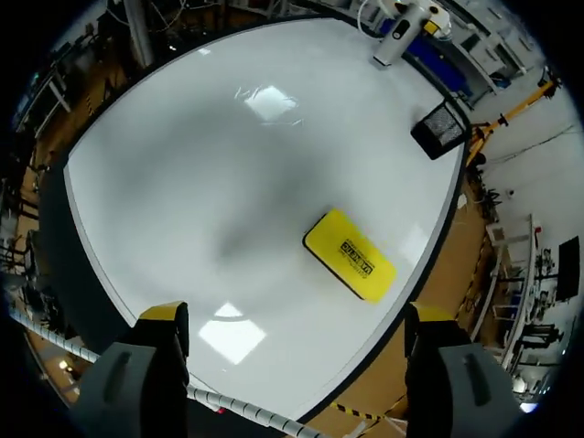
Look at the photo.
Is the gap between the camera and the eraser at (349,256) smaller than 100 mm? No.
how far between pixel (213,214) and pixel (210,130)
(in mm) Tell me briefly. Best guess: 113 mm.
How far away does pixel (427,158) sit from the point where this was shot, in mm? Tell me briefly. 279 mm or so.
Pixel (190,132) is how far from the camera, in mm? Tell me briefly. Approximately 209 mm.
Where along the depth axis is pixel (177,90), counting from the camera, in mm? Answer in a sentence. The depth is 219 mm.
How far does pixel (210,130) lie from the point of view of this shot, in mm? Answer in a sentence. It's 214 mm away.
